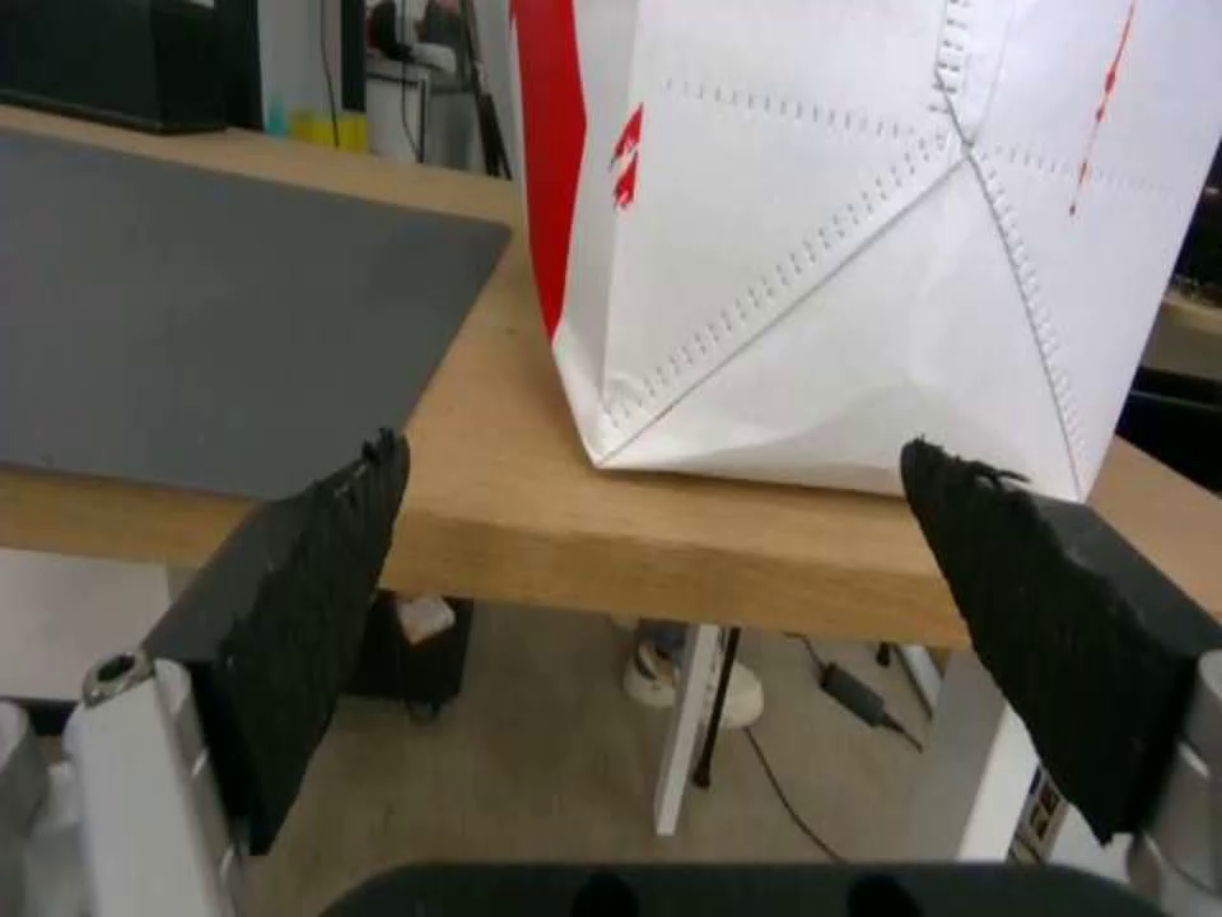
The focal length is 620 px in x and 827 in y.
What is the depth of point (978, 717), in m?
0.332
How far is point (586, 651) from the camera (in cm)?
136.1
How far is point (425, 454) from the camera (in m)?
0.201
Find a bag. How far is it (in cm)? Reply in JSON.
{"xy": [838, 231], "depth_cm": 18.9}
